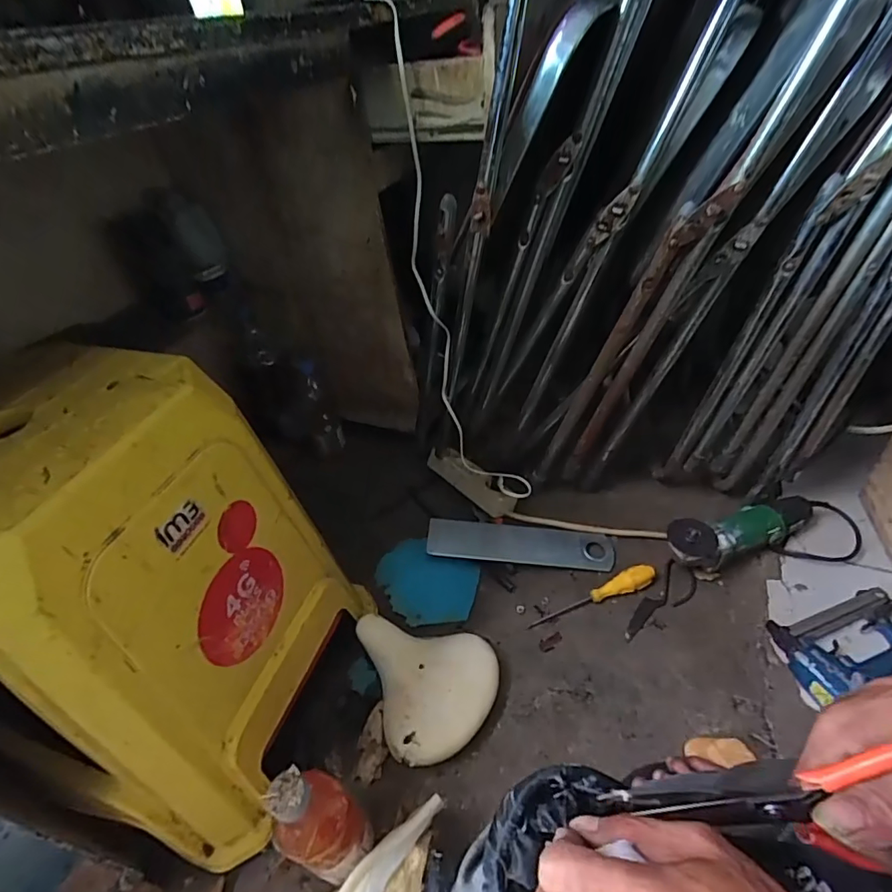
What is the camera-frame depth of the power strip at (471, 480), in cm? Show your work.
Edge pixels: (431, 451), (510, 512)
Physical span across the view ≈ 18.6 cm
Span in the image = √((510 − 431)² + (512 − 451)²) = 100 px
Focal length ≈ 500 px
Depth = focal length × physical span ÷ span in the image = 500 × 18.6 ÷ 100 = 93.0 cm
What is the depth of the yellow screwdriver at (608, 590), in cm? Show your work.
Edge pixels: (530, 624), (655, 578)
Physical span across the view ≈ 20.4 cm
Span in the image = √((655 − 530)² + (624 − 578)²) = 133 px
Depth = focal length × physical span ÷ span in the image = 500 × 20.4 ÷ 133 = 76.7 cm
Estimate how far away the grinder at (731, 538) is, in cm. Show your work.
Edge pixels: (668, 545), (812, 515)
Physical span across the view ≈ 23.8 cm
Span in the image = √((812 − 668)² + (545 − 515)²) = 147 px
Depth = focal length × physical span ÷ span in the image = 500 × 23.8 ÷ 147 = 81.0 cm
